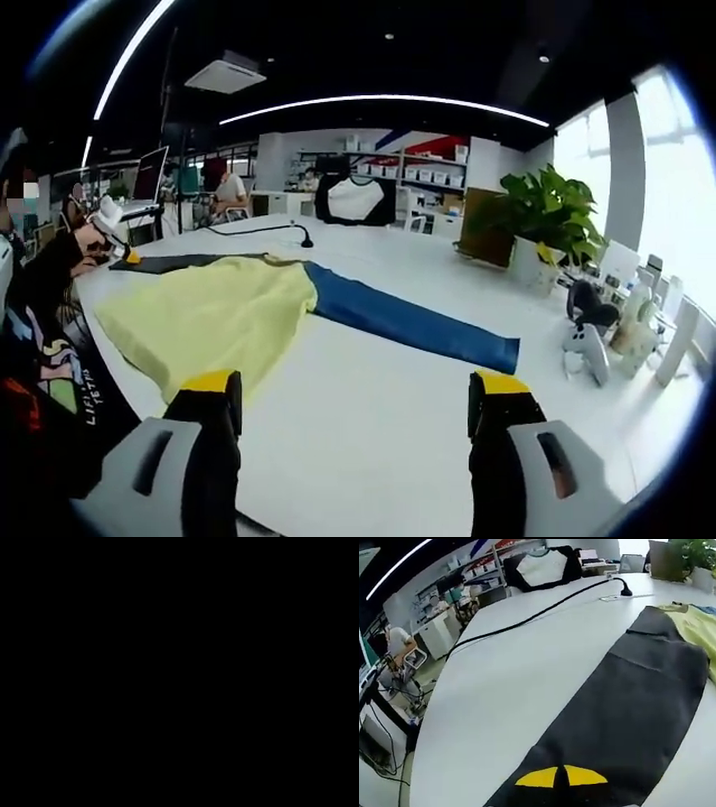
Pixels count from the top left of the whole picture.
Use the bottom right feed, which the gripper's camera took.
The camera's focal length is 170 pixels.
Input: How far back from the surface at <533, 692> is the white table @ <509, 679> along the optical axis? Measure in mm.
Output: Something like 36 mm.
Input: Let me know the depth of the dark garment @ <621, 718>. Measure in mm.
Output: The dark garment @ <621, 718> sits about 128 mm away.
Input: Does the surface at <485, 753> appear deeper in the image than the surface at <687, 718>?
Output: Yes.
Input: I want to know how far the surface at <638, 789> is from the camera. Measure in mm.
Output: Roughly 77 mm from the viewpoint.
Input: At what distance from the camera does the surface at <676, 677> appear? Measure in mm.
Output: 134 mm from the camera.
Input: Quick one: depth of the surface at <563, 580>? Measure in mm.
Output: Depth: 896 mm.
Input: Please compute the straight-line distance between the dark garment @ <621, 718> and the white table @ <509, 679>. Measure in mm.
Output: I get 153 mm.
